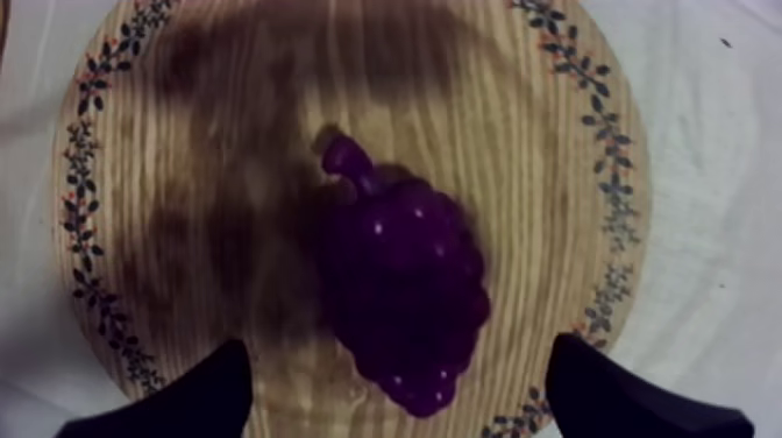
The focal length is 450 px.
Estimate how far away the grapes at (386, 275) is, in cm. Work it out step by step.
Physical span ≈ 7.3 cm
Endpoints: (322, 282), (483, 266)
Span in the image = √((483 - 322)² + (282 - 266)²) = 162 px
Distance = focal length · physical span / span in the image = 450 · 7.3 / 162 = 20.3 cm
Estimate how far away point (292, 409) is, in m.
0.239
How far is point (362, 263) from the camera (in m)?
0.191
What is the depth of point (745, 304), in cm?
25.0
